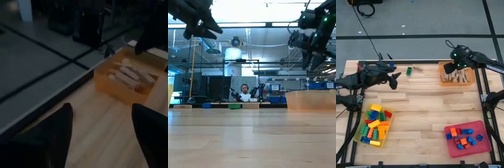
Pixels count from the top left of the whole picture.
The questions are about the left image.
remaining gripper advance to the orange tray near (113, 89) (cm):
34.6
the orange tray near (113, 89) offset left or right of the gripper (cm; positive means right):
6.1
